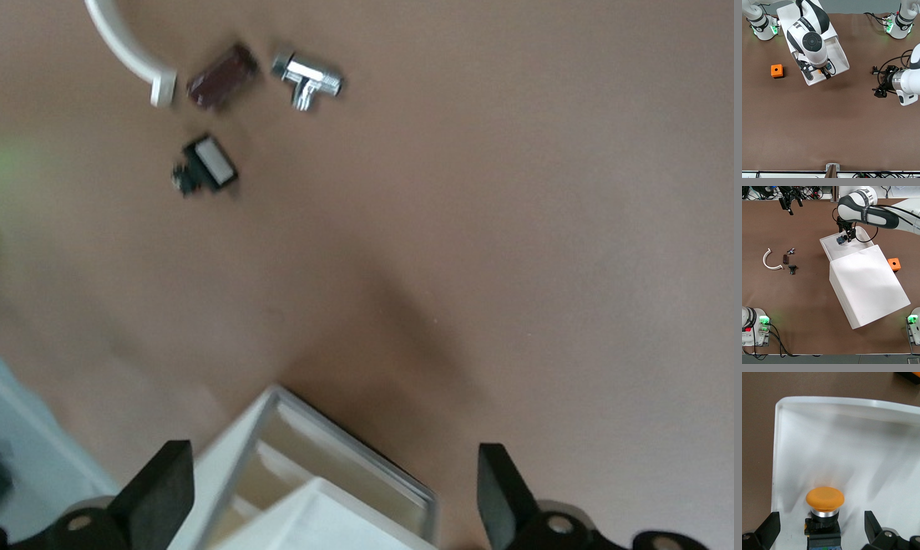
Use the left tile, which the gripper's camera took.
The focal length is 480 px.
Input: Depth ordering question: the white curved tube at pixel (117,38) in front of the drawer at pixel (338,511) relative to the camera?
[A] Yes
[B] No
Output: [B] No
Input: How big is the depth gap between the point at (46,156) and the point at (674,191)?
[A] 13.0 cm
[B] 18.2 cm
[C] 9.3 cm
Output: [A] 13.0 cm
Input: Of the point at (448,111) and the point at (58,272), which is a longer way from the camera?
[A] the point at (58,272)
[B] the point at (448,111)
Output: [A] the point at (58,272)
